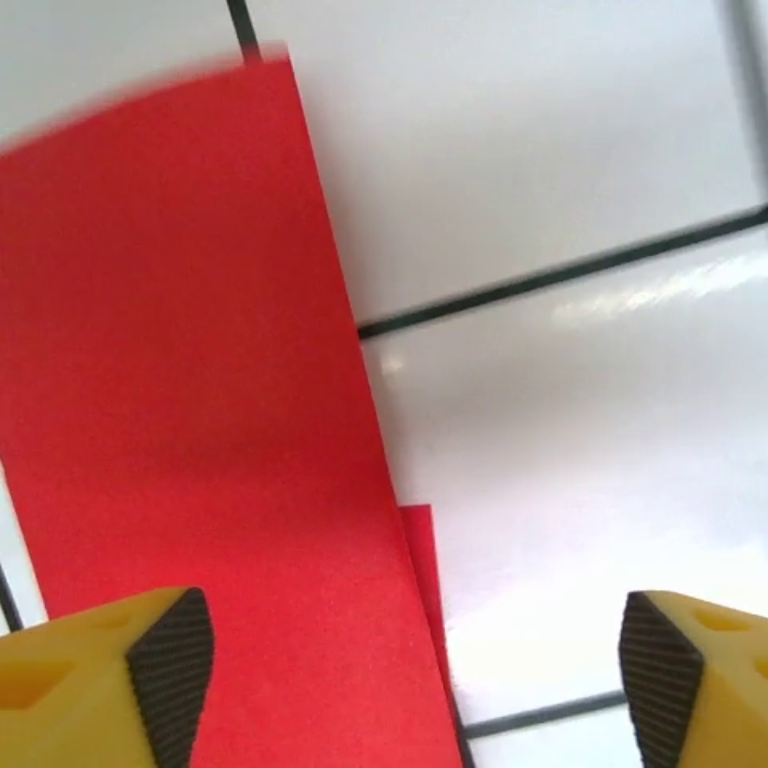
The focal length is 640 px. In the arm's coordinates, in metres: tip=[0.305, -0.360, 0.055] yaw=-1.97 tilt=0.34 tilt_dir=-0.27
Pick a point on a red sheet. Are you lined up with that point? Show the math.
Red sheet: at (141, 260)
Where the gripper would land: (425, 506)
Gap right in the image ≈ -0.065 m
Gap up in the image ≈ 0.056 m
Image right, in the arm's axes = (cos(yaw), sin(yaw)) = (cos(-1.97), sin(-1.97)) = (-0.389, -0.921)
Image up, in the arm's axes = (-sin(yaw), cos(yaw)) = (0.921, -0.389)
Move = gap right * image right + gap up * image up = -0.065 * (-0.389, -0.921) + 0.056 * (0.921, -0.389) = (0.077, 0.038) m
Goal = tip + move = (0.305, -0.360) + (0.077, 0.038) = (0.382, -0.322) m
Length of the move = sqrt(0.077^2 + 0.038^2) = 0.086 m
Lined up (within 0.02 m)? 0.086 >= 0.02, so no
